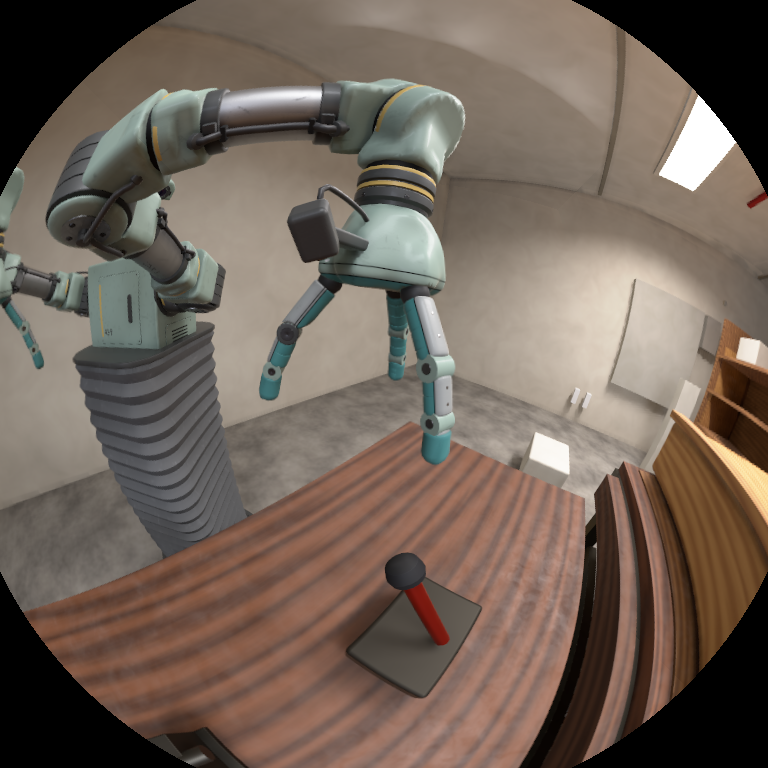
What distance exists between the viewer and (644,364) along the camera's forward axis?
7.463ft

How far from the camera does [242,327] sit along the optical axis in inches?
72.94

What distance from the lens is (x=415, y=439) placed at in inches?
33.19

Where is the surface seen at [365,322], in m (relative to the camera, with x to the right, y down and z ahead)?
(-0.227, -0.756, 3.101)

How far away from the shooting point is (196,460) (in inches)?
21.04

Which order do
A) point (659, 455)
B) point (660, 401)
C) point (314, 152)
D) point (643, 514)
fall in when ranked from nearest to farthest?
point (643, 514), point (659, 455), point (314, 152), point (660, 401)

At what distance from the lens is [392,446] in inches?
31.05

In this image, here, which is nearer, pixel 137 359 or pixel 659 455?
pixel 137 359

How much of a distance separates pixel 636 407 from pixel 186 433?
473.0cm

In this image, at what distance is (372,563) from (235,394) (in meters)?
2.05

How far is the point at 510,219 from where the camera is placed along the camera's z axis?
3088 mm

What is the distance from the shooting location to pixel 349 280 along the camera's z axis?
0.15 metres

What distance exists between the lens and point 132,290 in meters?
0.33

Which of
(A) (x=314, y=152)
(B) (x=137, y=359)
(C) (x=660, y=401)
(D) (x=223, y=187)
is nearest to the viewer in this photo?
(B) (x=137, y=359)

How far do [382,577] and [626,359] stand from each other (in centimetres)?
402.9

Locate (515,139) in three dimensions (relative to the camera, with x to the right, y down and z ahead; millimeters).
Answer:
(1538, -2860, 1747)

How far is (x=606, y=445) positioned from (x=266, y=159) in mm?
5001

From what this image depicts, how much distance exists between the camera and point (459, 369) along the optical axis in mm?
4262

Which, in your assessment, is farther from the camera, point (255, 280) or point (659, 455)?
point (255, 280)

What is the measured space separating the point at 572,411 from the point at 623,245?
2678mm

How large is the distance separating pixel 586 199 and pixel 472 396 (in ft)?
11.87

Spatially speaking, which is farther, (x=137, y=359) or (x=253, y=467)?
(x=253, y=467)

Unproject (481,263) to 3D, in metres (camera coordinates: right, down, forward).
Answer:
(1.547, -1.913, 3.585)
